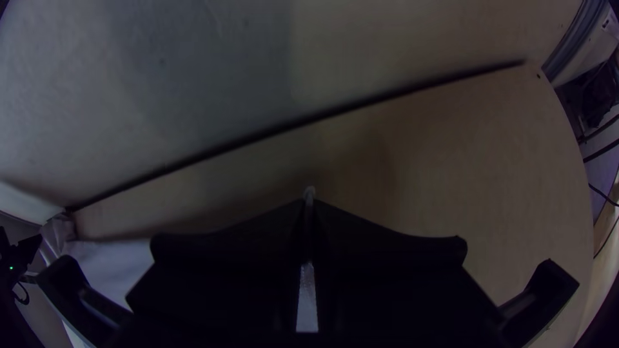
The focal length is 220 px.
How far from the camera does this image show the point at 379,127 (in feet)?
0.510

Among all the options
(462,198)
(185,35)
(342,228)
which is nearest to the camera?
(342,228)

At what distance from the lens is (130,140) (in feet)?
0.474

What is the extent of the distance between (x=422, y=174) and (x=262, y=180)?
0.113 m

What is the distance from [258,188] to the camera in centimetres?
15.6

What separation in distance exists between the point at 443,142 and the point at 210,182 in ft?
0.601

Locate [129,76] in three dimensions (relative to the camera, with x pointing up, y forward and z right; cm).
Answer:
(4.1, 9.4, -10.4)

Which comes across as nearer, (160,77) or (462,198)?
(160,77)

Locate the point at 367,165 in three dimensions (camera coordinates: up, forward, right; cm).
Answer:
(-1.3, 14.8, 4.0)

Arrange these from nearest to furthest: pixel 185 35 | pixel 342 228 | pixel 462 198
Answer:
pixel 342 228 → pixel 185 35 → pixel 462 198

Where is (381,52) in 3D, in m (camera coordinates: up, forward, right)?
(0.063, 0.133, 0.049)

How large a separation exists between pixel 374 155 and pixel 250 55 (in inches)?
4.07

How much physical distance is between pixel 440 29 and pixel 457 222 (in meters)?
0.134

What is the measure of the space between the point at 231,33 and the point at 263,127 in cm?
9.2

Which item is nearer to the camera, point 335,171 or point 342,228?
point 342,228

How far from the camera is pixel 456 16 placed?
4.18 inches

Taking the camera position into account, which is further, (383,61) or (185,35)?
(383,61)

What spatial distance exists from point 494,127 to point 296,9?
173 millimetres

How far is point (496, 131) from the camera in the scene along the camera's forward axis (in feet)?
0.442

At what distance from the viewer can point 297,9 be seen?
0.307 feet

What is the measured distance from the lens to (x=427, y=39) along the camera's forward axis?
12.6 cm

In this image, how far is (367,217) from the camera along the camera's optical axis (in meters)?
0.136

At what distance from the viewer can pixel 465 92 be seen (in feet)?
0.496
